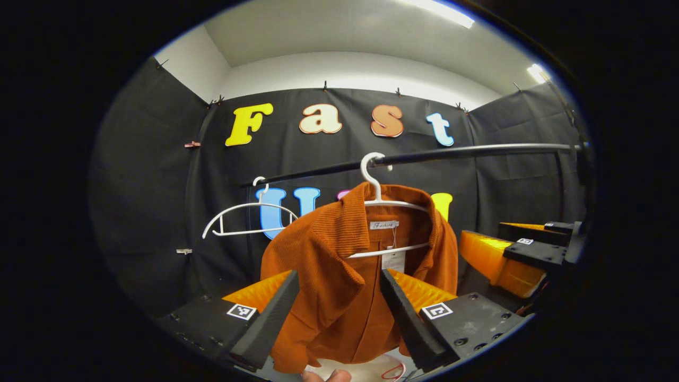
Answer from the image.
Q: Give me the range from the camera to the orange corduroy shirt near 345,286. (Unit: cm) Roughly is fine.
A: Roughly 22 cm.
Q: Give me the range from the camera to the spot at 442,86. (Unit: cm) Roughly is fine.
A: Roughly 129 cm.
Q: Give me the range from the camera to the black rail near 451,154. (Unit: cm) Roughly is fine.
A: Roughly 21 cm.
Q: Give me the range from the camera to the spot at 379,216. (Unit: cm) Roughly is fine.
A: Roughly 30 cm.
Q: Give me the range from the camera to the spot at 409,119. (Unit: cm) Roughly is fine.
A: Roughly 91 cm.
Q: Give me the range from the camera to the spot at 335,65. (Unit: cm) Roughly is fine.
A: Roughly 137 cm.
